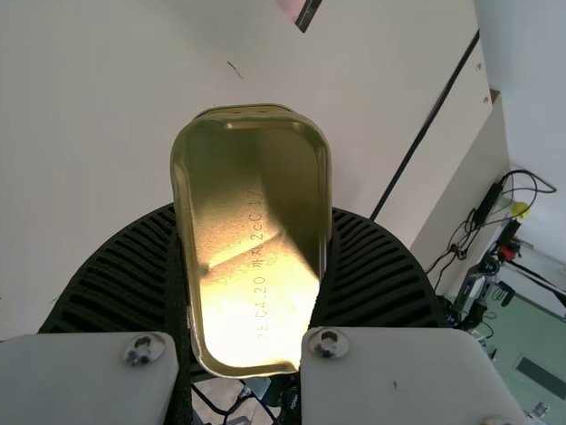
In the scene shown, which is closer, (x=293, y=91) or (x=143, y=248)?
(x=143, y=248)

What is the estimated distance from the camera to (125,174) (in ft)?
0.94

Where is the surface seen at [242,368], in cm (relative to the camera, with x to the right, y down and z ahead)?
(-1.4, 5.4, 12.3)

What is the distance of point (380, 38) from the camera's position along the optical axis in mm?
432

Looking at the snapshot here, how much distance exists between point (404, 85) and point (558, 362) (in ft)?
10.45

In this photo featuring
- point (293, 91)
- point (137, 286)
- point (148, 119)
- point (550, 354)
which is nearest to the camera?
point (137, 286)

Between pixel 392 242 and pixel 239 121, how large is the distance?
0.06m

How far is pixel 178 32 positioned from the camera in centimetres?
26.5

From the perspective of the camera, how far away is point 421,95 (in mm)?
568

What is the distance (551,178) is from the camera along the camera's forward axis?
3.661ft

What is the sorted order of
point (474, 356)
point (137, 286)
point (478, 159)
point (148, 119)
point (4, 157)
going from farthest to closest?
1. point (478, 159)
2. point (148, 119)
3. point (4, 157)
4. point (137, 286)
5. point (474, 356)

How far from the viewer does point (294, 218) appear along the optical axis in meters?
0.11

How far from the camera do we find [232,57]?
1.001 feet

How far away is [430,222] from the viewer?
91.7cm

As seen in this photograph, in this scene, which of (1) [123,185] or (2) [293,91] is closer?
(1) [123,185]

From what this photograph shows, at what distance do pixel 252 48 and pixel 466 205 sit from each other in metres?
0.99

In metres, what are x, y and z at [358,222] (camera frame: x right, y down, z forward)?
(0.025, 0.003, 0.118)

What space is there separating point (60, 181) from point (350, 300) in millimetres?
250

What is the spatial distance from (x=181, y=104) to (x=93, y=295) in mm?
240

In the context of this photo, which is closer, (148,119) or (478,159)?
(148,119)

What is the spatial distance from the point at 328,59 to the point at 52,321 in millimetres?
379

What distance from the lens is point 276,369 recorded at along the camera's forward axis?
0.408 ft

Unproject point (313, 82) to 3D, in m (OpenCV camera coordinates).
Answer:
(0.034, -0.143, 0.388)
